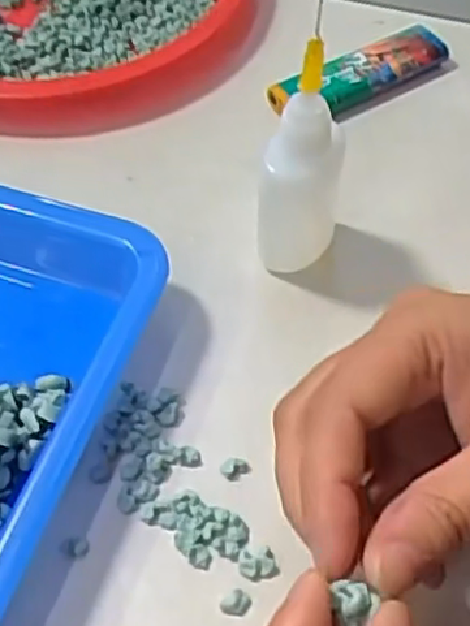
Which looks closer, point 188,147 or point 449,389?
point 449,389

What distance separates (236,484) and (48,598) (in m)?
0.061

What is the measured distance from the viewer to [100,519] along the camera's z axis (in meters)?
0.252

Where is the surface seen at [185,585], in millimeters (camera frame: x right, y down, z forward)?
(-14, 76, 242)

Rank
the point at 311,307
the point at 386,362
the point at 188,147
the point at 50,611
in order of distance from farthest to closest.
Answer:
the point at 188,147 → the point at 311,307 → the point at 50,611 → the point at 386,362

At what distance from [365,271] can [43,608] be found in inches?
6.02

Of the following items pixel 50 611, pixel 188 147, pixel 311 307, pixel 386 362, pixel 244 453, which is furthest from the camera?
pixel 188 147

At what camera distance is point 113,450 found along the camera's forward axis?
263mm

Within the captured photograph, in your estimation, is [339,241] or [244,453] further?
[339,241]

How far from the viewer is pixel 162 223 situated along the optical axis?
0.317 meters

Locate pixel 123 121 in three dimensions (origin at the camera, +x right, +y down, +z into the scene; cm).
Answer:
(-4.6, -7.8, 34.5)

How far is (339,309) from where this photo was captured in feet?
0.966

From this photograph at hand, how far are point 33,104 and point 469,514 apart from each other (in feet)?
0.747

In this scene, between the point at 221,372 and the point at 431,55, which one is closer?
the point at 221,372

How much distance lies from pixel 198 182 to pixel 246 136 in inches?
1.22

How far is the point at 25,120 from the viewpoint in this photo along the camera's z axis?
1.102ft

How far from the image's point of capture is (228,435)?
268 millimetres

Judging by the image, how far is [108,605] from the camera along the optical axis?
0.785 ft

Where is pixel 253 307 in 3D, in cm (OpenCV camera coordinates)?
(0.6, -0.2, 29.6)

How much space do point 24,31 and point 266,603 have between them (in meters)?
0.259

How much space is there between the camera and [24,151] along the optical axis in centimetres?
33.6

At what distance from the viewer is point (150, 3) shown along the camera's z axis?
37.6cm

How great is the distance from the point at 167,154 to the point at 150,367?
98 millimetres
